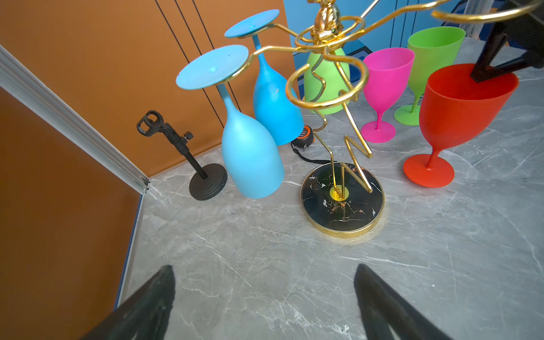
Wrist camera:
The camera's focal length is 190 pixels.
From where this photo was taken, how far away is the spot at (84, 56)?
43.3 centimetres
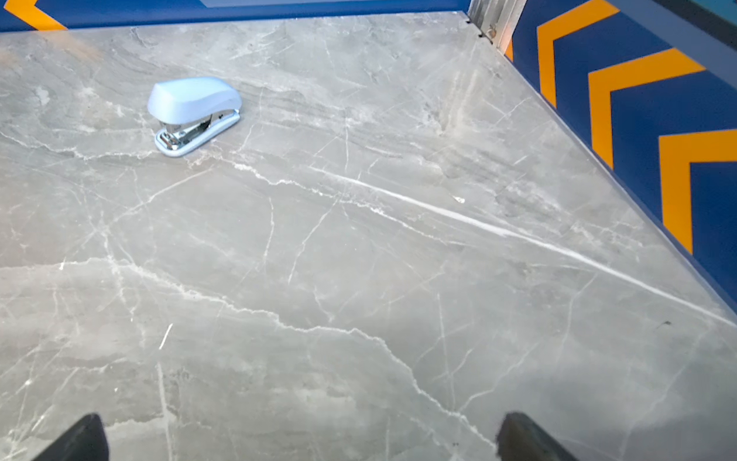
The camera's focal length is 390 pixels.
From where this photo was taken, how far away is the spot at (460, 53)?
36.8 centimetres
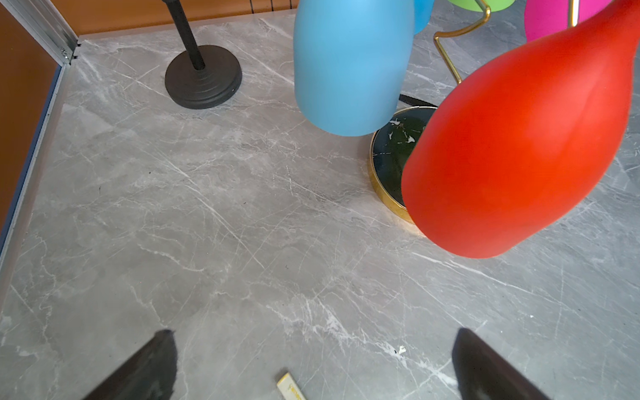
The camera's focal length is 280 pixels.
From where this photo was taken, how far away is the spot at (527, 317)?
29.4 centimetres
